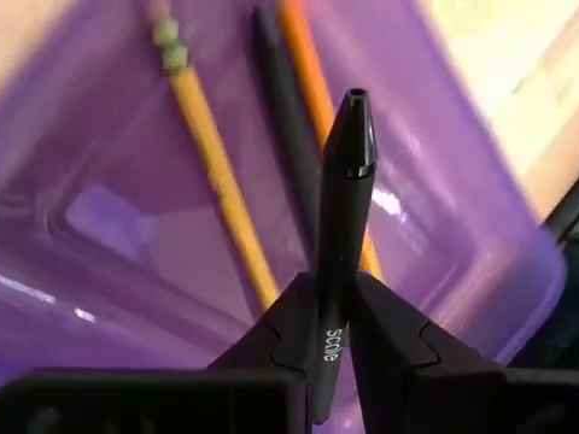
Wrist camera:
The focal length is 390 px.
| deeper of the surface at (x=169, y=209) and the surface at (x=6, y=132) | the surface at (x=169, y=209) |
| the surface at (x=405, y=117) depth from viewpoint | 161 mm |
| depth to the surface at (x=491, y=258) | 223 mm |
| distance the surface at (x=445, y=70) to the surface at (x=169, y=209) | 123 mm |
| more distant of the surface at (x=445, y=70) / the surface at (x=81, y=205) | the surface at (x=445, y=70) |
| camera-to-surface at (x=379, y=403) distance | 67 mm |
| real distance the surface at (x=405, y=117) to the surface at (x=379, y=403) | 123 mm |
